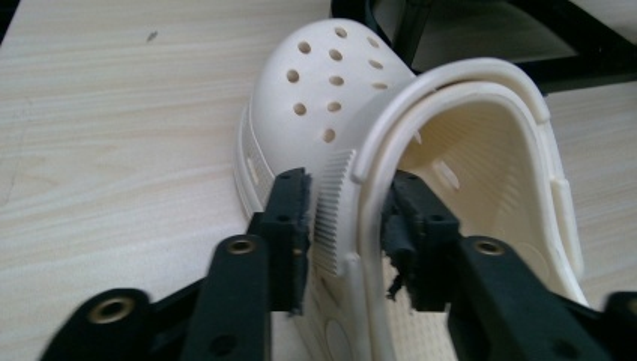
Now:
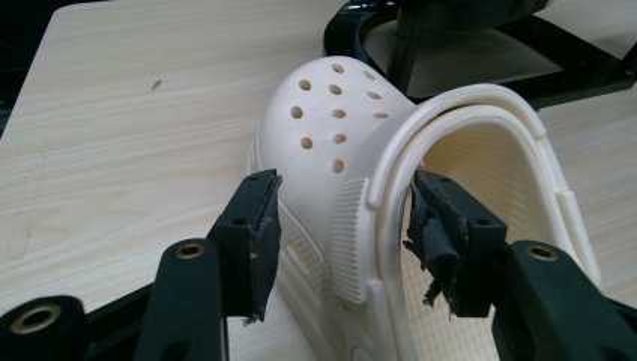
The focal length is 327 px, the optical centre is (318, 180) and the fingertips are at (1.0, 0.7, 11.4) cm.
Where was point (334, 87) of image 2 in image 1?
[334, 53]
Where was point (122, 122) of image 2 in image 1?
[114, 74]
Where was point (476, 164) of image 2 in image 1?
[474, 145]
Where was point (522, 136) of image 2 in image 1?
[523, 118]
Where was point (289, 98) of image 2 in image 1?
[286, 60]
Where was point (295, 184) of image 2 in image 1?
[285, 151]
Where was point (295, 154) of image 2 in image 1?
[287, 119]
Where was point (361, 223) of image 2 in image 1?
[344, 196]
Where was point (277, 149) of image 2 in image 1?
[269, 113]
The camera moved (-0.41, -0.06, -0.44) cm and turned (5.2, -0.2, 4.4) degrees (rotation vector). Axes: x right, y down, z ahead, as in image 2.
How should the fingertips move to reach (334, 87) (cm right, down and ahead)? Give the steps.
In image 1: (334, 53)
Lens distortion: small
Without the rotation = (334, 53) rotated by (-5.2, 0.2, -4.4) degrees = (326, 85)
Disparity in x = 326 - 334 = -8 px, too small to triangulate
Estimated depth ≈ 18.5 cm
Right of the camera = (x - centre x) × depth / focal length = (334 - 318) × 18.5 / 327 = 0.9 cm
Down from the camera = (y - centre y) × depth / focal length = (87 - 180) × 18.5 / 327 = -5.3 cm
Offset = (right, down, depth) - fingertips = (0.9, -5.3, 18.5) - (1.0, 0.7, 11.4) = (-0.1, -6.0, 7.1) cm
Is that point where the fingertips would close? no
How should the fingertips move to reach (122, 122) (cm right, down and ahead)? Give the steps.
In image 1: (114, 74)
Lens distortion: small
Without the rotation = (114, 74) rotated by (-5.2, 0.2, -4.4) degrees = (114, 121)
Disparity in x = 114 - 122 = -8 px, too small to triangulate
Estimated depth ≈ 25.7 cm
Right of the camera ≈ -15.6 cm
Down from the camera ≈ -4.6 cm
Offset = (right, down, depth) - fingertips = (-15.6, -4.6, 25.7) - (1.0, 0.7, 11.4) = (-16.6, -5.3, 14.3) cm
Is that point where the fingertips would close? no
